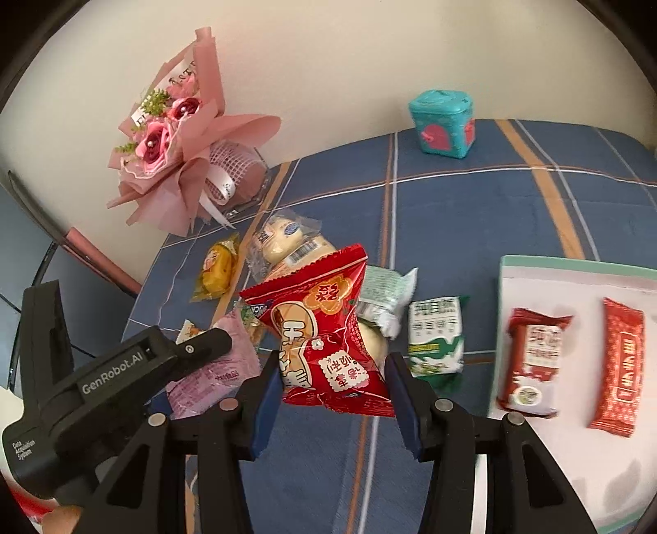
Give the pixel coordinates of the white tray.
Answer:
(575, 472)

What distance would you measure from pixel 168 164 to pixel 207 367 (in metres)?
0.279

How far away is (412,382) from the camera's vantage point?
8.8 cm

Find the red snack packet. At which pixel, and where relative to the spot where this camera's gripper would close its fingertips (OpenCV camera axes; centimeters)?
(329, 336), offset (-0.3, -1.6, -2.2)

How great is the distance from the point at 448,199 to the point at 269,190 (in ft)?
1.078

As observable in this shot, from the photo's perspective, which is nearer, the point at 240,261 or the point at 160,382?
the point at 160,382

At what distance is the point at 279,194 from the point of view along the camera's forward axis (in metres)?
0.424

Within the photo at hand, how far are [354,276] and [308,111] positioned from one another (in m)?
0.425

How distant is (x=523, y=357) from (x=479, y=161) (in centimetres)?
26.9

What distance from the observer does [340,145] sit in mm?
436

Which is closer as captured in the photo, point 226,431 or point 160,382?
point 226,431

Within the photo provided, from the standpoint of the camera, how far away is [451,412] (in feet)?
0.227

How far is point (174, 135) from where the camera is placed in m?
0.226

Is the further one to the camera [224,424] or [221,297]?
[221,297]

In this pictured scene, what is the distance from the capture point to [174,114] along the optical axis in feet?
0.833

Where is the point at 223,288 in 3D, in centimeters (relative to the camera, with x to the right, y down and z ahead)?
(-15.7, -0.1, 33.8)

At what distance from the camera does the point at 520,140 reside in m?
0.259

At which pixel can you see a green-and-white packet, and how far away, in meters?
(437, 336), 0.176 meters

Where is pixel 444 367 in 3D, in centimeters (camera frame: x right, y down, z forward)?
(8.0, 5.6, 16.2)

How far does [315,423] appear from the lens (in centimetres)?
20.5
